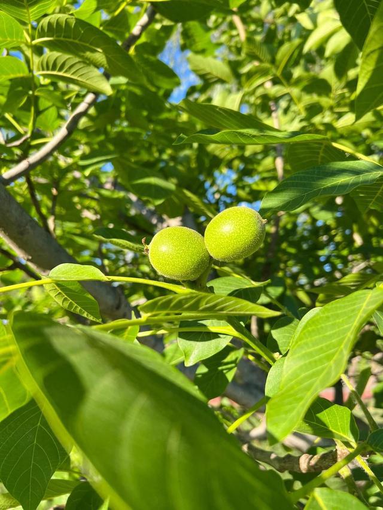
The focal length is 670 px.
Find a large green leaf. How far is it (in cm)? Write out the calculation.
Position in the image: (137, 423)
Edges: (12, 327), (290, 506)
Span in pixels = sqrt((290 - 12)^2 + (506 - 327)^2) = 331 px
Physical span: about 12.9 cm
Distance = focal length * physical span / span in pixels = 670 * 12.9 / 331 = 26.1 cm
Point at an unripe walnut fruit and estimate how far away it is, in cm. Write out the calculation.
Position in the image: (234, 234)
Edges: (207, 249), (261, 218)
Span in pixels = sqrt((261 - 207)^2 + (249 - 218)^2) = 62 px
Physical span: about 3.9 cm
Distance = focal length * physical span / span in pixels = 670 * 3.9 / 62 = 42.1 cm
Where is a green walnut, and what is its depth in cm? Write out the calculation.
Position in the image: (179, 253)
Edges: (150, 243), (208, 265)
Span in pixels = sqrt((208 - 150)^2 + (265 - 243)^2) = 62 px
Physical span: about 3.8 cm
Distance = focal length * physical span / span in pixels = 670 * 3.8 / 62 = 41.1 cm
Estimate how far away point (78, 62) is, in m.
0.54
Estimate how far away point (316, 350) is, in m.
0.32
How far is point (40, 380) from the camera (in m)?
0.27
